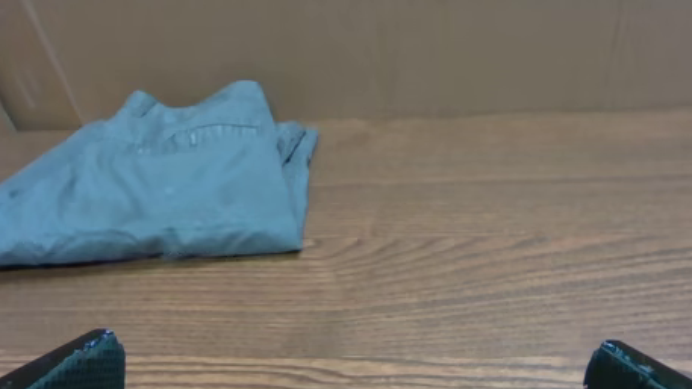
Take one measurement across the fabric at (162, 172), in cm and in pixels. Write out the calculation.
Actual size ~ 27.9 cm
Endpoints: (7, 180), (308, 165)
Size in pixels = sqrt((308 - 7)**2 + (180 - 165)**2) = 301 px
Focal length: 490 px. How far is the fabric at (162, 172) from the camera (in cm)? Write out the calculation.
Depth = focal length * actual size / size in pixels = 490 * 27.9 / 301 = 45.4 cm
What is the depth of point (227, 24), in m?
0.558
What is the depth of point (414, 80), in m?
0.580
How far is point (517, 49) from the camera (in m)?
0.551
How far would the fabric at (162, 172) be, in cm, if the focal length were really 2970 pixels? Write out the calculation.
Depth = focal length * actual size / size in pixels = 2970 * 27.9 / 301 = 275.3 cm
